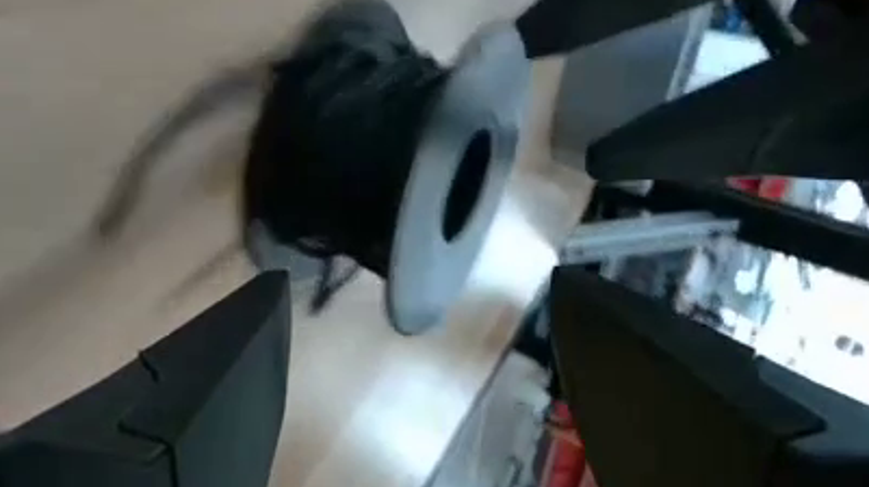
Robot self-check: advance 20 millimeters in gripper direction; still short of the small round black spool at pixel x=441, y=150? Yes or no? Yes
